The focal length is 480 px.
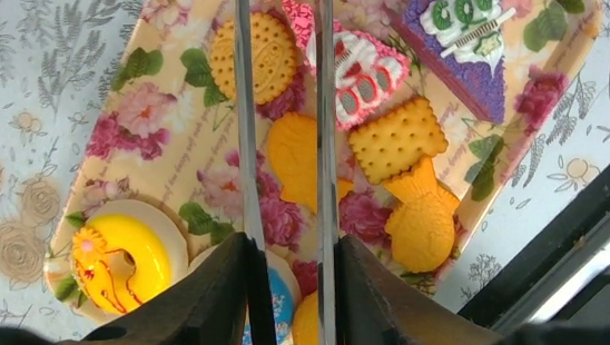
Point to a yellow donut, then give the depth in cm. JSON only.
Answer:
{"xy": [118, 252], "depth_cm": 27.0}

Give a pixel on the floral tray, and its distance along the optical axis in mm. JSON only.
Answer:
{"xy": [144, 119], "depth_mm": 283}

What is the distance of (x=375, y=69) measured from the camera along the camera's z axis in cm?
23.9

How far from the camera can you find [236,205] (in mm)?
283

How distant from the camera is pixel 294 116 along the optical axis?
0.841 ft

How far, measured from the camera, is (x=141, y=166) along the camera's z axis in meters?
0.287

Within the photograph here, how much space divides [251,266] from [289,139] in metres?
0.131

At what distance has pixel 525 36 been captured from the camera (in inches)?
9.87

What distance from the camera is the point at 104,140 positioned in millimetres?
281

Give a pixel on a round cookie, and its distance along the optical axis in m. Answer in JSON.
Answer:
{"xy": [271, 56], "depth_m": 0.255}

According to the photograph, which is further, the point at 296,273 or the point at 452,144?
the point at 296,273

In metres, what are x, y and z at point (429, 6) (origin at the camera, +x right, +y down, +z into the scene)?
(0.056, -0.075, 0.221)

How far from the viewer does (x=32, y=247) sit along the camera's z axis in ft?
1.022

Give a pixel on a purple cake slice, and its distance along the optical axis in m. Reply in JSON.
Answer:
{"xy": [465, 19], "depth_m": 0.217}

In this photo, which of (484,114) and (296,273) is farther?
(296,273)

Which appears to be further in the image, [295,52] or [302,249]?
[302,249]

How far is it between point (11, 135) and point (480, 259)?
29.6 centimetres

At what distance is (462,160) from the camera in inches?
10.41

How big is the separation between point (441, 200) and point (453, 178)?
21 millimetres

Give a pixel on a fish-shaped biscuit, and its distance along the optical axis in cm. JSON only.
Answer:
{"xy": [424, 225], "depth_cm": 25.3}

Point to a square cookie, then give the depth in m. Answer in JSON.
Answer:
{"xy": [396, 136], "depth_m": 0.257}

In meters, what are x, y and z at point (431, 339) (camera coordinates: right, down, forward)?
(0.018, 0.024, 0.069)

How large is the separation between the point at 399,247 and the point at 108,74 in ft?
0.645
